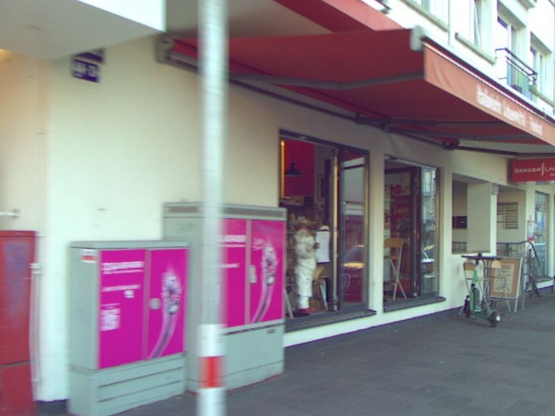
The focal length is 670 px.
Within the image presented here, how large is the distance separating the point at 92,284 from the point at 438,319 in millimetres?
8254

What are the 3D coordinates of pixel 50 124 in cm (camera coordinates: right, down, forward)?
(-183, -65, 526)

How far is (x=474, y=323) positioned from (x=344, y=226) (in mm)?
3748

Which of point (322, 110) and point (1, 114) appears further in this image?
point (322, 110)

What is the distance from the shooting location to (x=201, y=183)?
6845 millimetres

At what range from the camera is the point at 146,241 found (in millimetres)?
5584

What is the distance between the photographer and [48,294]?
5.22 m

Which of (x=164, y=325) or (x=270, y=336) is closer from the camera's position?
(x=164, y=325)

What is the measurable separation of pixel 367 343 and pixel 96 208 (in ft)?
16.0

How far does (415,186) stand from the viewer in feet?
39.9

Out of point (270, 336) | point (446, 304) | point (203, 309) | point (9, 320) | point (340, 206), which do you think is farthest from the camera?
point (446, 304)

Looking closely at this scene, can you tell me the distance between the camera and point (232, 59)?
216 centimetres

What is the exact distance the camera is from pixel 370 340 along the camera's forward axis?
9.52 meters

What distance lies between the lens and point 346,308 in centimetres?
953

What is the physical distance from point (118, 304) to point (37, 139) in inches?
58.9

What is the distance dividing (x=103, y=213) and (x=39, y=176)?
65cm

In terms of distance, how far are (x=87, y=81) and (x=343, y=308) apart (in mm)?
5171

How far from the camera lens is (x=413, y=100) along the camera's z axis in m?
8.58

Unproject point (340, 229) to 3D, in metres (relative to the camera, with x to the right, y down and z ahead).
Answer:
(0.86, 0.29, 9.56)

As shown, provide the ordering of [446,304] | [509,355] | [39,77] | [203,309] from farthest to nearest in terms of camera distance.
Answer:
[446,304], [509,355], [203,309], [39,77]

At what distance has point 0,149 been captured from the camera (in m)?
5.60

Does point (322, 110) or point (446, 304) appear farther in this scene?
point (446, 304)

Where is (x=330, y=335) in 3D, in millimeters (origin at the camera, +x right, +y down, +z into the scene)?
(685, 1640, 8999)
